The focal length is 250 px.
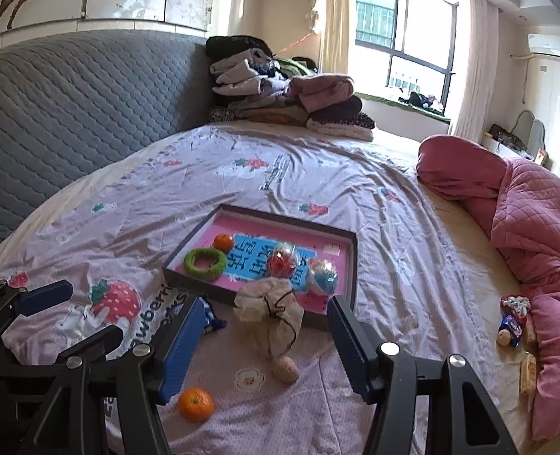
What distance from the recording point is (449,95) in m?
2.509

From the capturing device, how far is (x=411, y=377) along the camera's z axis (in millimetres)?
59

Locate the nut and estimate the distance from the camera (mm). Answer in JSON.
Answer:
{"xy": [286, 368], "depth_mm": 251}

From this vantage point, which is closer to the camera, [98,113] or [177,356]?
[177,356]

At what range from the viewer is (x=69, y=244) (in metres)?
0.383

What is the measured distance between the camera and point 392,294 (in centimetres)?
39.3

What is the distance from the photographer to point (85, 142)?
63.3 cm

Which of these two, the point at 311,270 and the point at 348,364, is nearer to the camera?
the point at 348,364

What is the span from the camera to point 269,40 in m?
2.251

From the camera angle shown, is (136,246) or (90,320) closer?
(90,320)

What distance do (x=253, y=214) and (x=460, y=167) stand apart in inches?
30.19

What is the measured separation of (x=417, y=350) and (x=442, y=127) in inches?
120.61

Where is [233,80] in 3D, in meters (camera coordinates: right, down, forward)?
(-0.265, -0.875, 1.250)

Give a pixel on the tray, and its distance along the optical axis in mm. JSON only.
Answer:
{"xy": [352, 274], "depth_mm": 409}

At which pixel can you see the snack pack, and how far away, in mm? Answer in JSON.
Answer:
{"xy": [212, 320], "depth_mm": 298}

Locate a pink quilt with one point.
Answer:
(530, 218)

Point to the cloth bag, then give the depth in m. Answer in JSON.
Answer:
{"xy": [272, 310], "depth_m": 0.281}

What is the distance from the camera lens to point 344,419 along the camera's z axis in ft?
0.713

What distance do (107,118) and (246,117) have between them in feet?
2.744

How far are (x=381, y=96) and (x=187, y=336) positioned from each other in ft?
10.233

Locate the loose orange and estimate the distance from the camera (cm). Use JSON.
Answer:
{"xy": [196, 404], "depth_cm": 20.1}

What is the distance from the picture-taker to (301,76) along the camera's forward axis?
1.223m

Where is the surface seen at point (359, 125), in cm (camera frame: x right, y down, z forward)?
(45.5, -58.1, 126.0)
